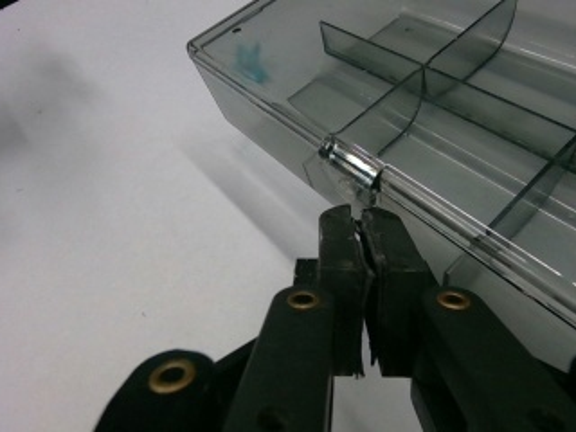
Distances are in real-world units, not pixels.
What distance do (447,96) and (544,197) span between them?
0.053 m

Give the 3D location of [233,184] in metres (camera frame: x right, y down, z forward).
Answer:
(-0.023, -0.014, 0.174)

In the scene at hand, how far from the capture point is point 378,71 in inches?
6.62

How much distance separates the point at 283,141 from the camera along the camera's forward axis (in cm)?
13.3

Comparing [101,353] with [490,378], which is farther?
[101,353]

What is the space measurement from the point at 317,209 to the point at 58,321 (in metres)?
0.110

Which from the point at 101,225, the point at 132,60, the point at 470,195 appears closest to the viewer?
the point at 470,195

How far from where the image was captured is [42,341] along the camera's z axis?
0.517 ft

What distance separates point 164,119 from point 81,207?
6.1cm

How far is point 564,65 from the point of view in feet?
0.514

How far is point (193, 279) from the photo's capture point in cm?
15.3

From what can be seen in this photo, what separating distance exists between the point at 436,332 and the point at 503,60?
157 millimetres

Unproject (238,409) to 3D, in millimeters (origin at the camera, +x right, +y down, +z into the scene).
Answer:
(-6, 24, 49)

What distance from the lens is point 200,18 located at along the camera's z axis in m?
0.266

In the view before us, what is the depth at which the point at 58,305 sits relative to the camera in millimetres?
165

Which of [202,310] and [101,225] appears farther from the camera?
[101,225]

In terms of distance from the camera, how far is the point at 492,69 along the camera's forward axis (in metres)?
0.166
